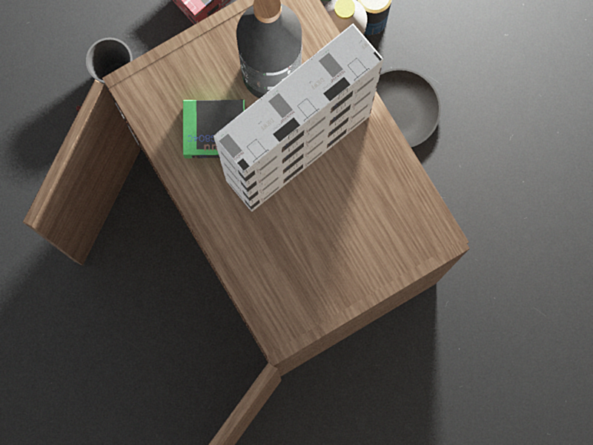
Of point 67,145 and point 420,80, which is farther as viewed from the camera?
point 420,80

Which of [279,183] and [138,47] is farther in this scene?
[138,47]

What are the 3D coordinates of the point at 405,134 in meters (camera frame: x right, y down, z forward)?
(0.170, -0.138, 2.329)

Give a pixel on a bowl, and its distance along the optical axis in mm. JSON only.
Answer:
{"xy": [410, 103], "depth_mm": 2338}

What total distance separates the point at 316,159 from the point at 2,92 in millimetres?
688

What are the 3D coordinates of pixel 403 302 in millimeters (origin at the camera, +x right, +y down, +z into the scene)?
(164, 122, 2270)

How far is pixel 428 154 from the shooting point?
2.330 metres

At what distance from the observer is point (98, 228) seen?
229.5 cm

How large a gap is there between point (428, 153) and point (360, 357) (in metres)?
0.336

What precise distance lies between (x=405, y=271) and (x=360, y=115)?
0.203 meters

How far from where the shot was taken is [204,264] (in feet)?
7.567

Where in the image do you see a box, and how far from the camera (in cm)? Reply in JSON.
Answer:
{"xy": [299, 118], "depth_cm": 158.6}

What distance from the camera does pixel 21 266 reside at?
2.306 meters

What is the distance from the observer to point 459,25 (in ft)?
7.740

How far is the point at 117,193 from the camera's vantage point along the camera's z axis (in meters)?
2.311

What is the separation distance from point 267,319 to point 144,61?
36.4 cm

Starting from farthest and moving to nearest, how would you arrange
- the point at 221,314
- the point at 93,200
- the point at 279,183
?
the point at 221,314 → the point at 93,200 → the point at 279,183

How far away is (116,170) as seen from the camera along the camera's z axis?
2214mm

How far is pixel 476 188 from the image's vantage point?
232.3 centimetres
